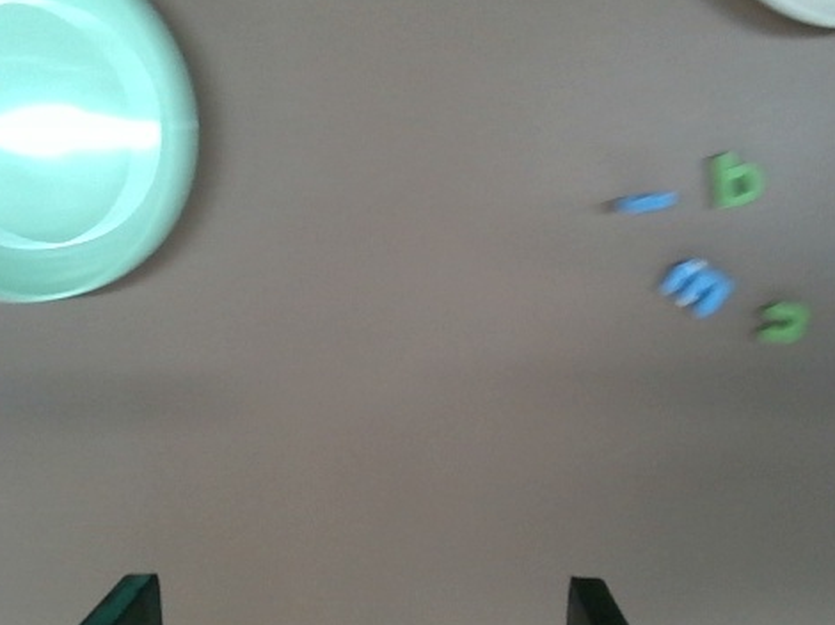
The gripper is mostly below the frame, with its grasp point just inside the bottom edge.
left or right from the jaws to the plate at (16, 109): left
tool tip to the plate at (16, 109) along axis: 10 in
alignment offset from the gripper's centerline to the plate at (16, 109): left by 9 in / up by 7 in
